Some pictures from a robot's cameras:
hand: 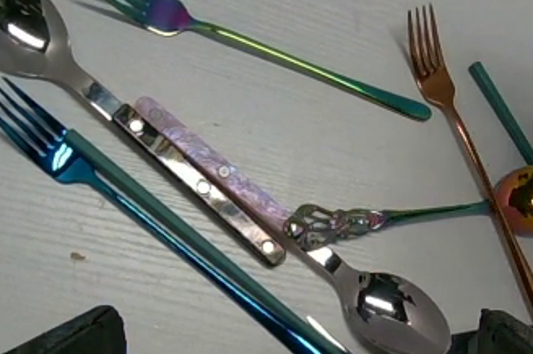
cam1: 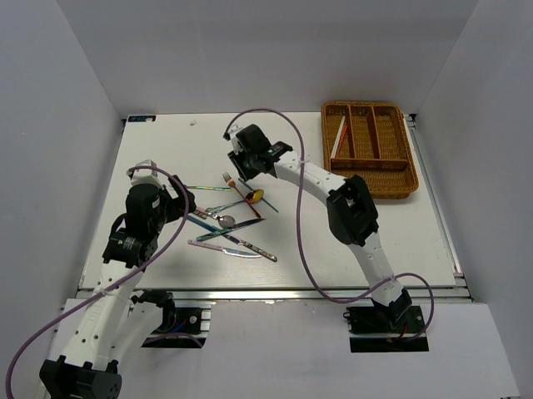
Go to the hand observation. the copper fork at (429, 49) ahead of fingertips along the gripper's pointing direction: 265 millimeters.
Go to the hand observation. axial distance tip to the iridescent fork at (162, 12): 235 millimeters.
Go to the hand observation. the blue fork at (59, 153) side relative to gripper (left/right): Left.
